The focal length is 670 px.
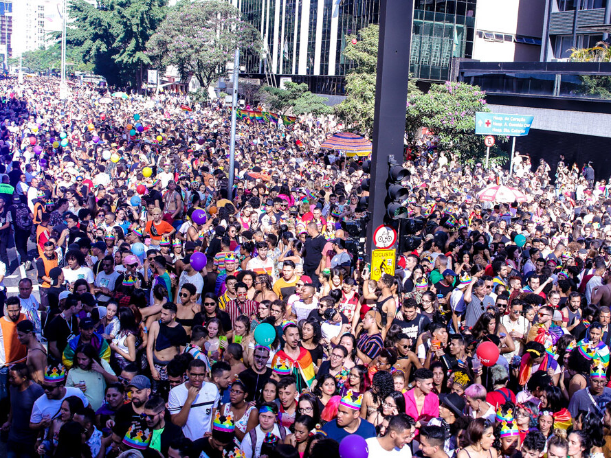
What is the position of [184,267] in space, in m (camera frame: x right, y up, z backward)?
(-1.54, -0.49, -8.62)

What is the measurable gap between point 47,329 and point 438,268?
5414 mm

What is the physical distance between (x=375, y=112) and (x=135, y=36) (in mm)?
65391

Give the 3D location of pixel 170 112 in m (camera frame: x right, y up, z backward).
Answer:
(-10.00, 8.65, -50.07)

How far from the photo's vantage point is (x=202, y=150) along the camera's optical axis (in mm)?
23767

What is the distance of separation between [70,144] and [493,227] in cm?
1634

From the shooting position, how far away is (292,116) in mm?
41012

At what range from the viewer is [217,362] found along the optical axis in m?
6.11

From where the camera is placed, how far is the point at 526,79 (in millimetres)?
31204

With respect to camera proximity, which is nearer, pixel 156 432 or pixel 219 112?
pixel 156 432

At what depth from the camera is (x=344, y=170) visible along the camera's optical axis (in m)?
23.1

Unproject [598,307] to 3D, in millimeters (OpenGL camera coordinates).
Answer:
(3431, -925, -7639)

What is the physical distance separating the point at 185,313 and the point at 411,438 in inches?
134

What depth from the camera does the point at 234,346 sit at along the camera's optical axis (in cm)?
626

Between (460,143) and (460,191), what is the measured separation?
27.0 ft

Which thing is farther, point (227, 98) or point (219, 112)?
point (227, 98)

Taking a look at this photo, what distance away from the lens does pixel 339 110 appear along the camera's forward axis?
92.9ft

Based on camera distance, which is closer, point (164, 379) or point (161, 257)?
point (164, 379)

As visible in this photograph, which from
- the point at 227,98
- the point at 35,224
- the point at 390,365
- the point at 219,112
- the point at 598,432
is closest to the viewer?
the point at 598,432

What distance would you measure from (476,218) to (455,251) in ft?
10.2

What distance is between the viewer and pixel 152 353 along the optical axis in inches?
263

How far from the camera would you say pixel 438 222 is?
1336 centimetres

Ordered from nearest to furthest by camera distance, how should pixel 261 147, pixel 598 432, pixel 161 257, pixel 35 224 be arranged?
1. pixel 598 432
2. pixel 161 257
3. pixel 35 224
4. pixel 261 147
